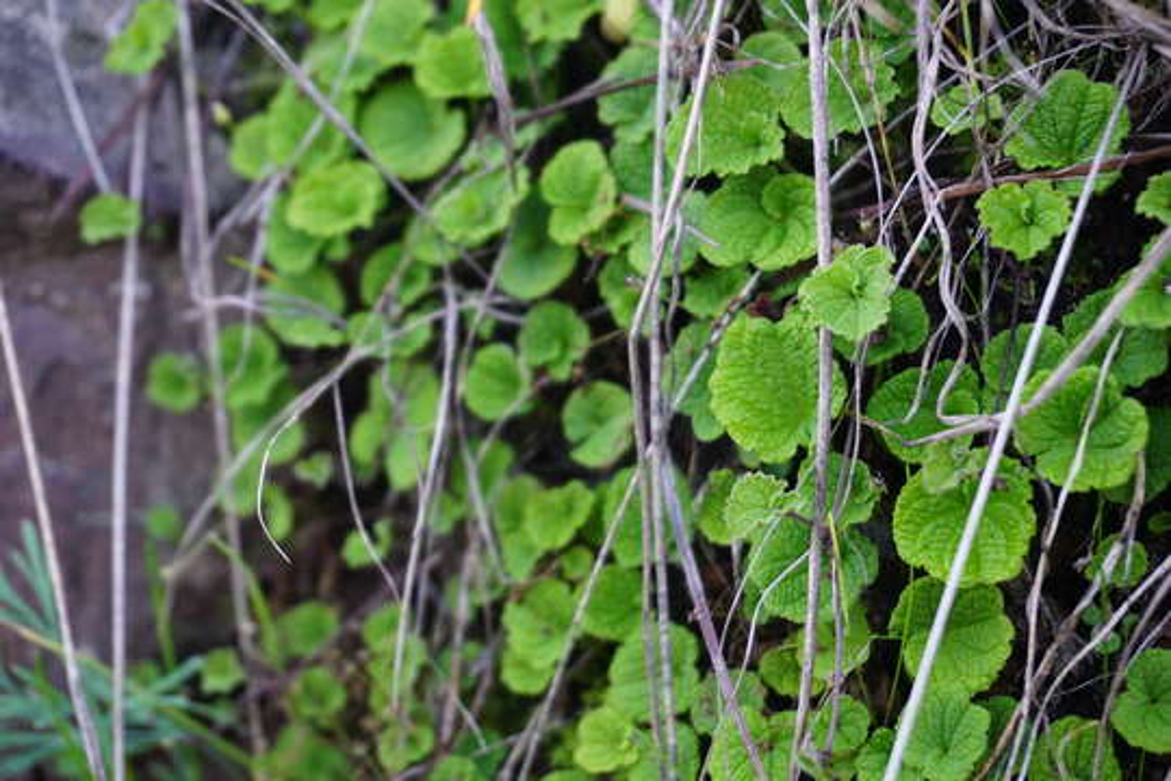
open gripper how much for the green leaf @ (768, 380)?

Roughly 3.2cm.

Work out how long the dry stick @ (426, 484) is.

Roughly 12.1cm.

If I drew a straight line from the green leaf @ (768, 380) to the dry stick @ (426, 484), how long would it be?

Roughly 10.7cm.

